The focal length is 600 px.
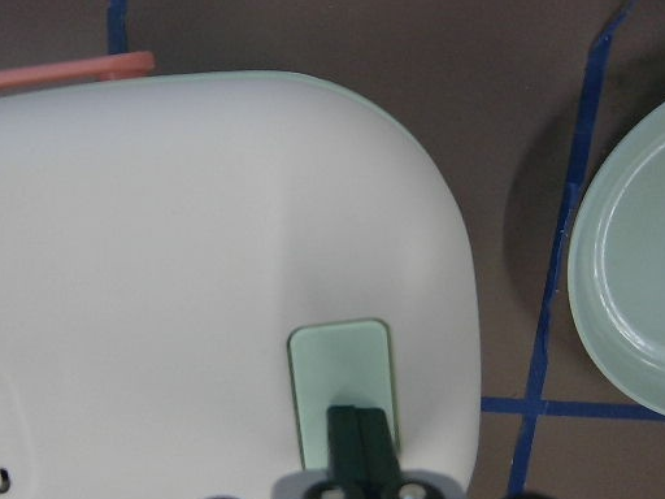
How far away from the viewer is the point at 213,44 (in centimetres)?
29.7

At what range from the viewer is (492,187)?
324 millimetres

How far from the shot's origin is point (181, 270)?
14.2 centimetres

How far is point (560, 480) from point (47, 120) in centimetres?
36.6

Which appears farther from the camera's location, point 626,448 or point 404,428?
point 626,448

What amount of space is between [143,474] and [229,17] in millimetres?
221

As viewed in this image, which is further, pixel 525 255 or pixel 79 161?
pixel 525 255

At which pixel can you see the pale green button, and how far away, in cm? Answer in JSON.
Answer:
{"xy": [340, 364], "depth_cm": 15.0}

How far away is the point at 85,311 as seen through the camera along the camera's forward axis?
143 mm

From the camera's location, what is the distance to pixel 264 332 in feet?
0.482

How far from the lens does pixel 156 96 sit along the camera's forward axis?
14.4 cm

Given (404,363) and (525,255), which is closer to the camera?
(404,363)

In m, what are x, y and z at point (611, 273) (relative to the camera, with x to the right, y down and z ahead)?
(0.150, 0.013, 0.328)

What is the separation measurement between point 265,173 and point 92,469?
0.090m

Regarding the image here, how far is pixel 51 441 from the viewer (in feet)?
0.505

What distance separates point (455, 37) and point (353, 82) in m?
0.055

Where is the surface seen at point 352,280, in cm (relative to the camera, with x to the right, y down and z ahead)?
(0.5, 0.7, 14.5)

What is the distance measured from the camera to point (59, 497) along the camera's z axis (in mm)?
159
